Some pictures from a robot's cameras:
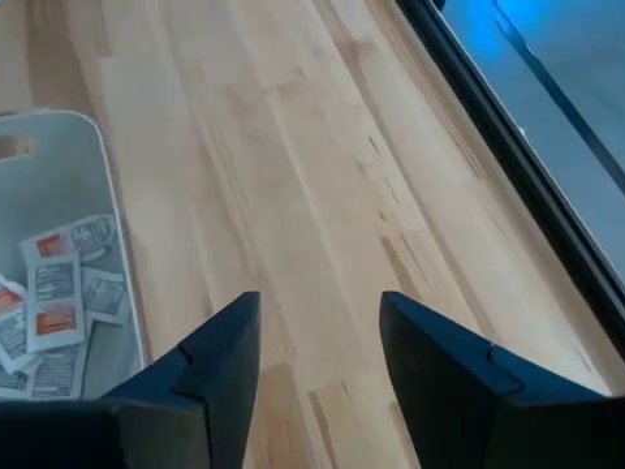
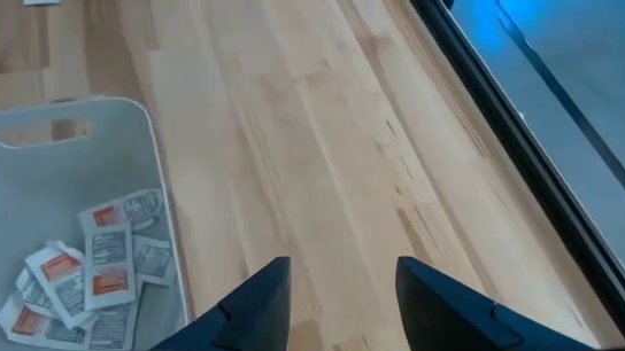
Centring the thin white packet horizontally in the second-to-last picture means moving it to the right.
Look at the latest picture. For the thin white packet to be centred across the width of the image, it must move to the right.
